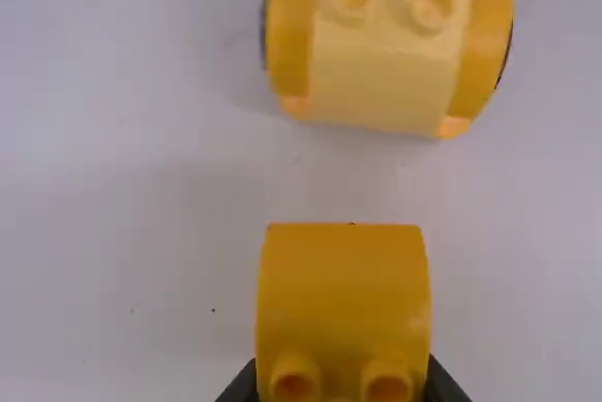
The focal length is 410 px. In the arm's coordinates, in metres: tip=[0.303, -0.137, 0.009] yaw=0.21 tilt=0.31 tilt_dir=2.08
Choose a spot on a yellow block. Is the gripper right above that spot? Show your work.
Yellow block: at (342, 297)
Where the gripper would land: (341, 376)
Offset right in the image ~ 0.002 m
Offset up in the image ~ 0.026 m
Image right, in the arm's axes = (cos(yaw), sin(yaw)) = (cos(0.21), sin(0.21)) = (0.978, 0.208)
Image up, in the arm's axes = (-sin(yaw), cos(yaw)) = (-0.208, 0.978)
Move = offset right * image right + offset up * image up = 0.002 * (0.978, 0.208) + 0.026 * (-0.208, 0.978) = (-0.003, 0.026) m
Target = tip + move = (0.303, -0.137) + (-0.003, 0.026) = (0.300, -0.111) m
Length of the move = sqrt((-0.003)**2 + 0.026**2) = 0.026 m
Lined up (within 0.02 m)? 0.026 >= 0.02, so no
